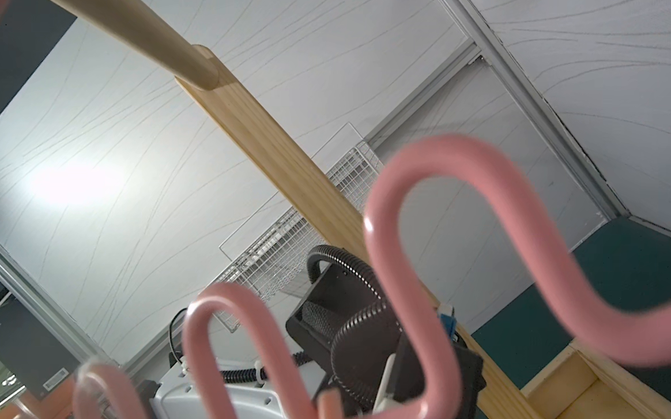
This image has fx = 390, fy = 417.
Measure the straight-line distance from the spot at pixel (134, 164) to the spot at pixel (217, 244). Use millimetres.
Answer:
225 mm.
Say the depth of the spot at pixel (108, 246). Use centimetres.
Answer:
85.7 cm.
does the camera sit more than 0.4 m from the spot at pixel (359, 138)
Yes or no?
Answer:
Yes.
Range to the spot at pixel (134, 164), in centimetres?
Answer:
81.3 cm.
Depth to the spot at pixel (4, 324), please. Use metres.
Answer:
0.909 m.
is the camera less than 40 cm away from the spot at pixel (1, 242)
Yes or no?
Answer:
No.
